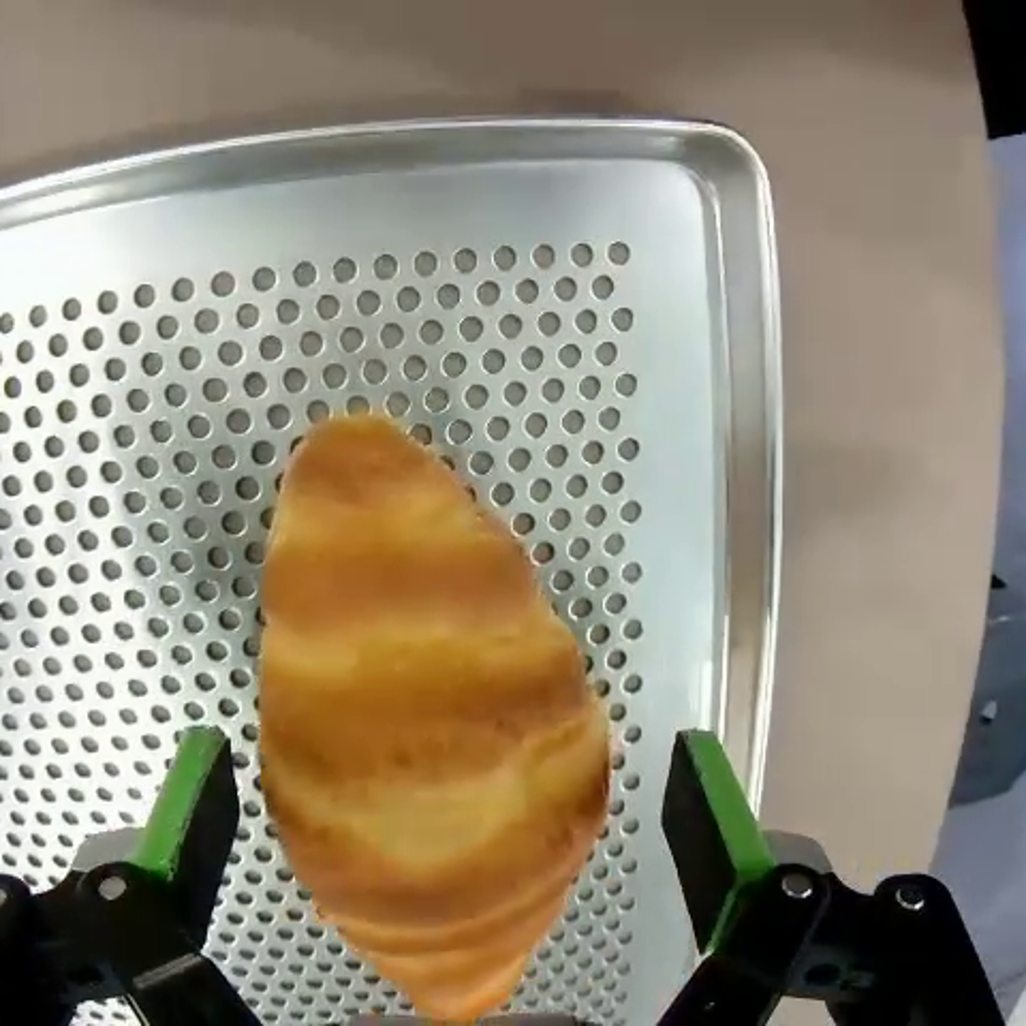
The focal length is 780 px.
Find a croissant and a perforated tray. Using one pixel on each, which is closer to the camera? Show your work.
Croissant: pixel (428, 781), depth ≈ 12.2 cm
Perforated tray: pixel (738, 428), depth ≈ 16.4 cm
Depths: 12.2 < 16.4
Closer: croissant
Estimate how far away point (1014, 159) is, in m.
1.033
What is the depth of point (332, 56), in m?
0.139
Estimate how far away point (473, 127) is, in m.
0.135
